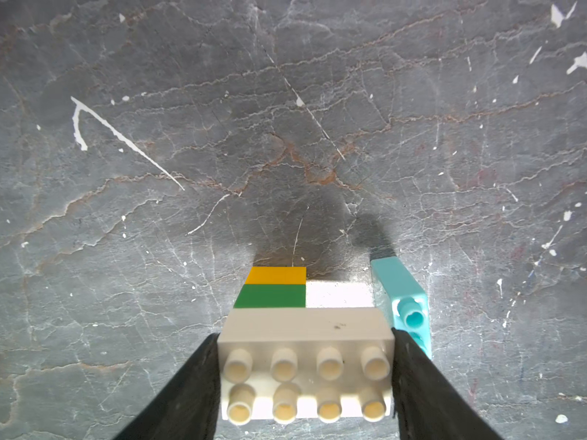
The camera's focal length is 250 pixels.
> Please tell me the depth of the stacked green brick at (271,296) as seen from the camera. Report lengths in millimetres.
Roughly 118 mm.
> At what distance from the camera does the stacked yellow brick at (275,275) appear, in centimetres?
Roughly 14 cm.
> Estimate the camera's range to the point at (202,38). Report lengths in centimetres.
Roughly 12 cm.
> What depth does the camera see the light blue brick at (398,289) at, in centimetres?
Roughly 11 cm.
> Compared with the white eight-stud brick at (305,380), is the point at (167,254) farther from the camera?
Yes.
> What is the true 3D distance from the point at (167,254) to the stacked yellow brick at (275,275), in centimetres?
Roughly 6 cm.
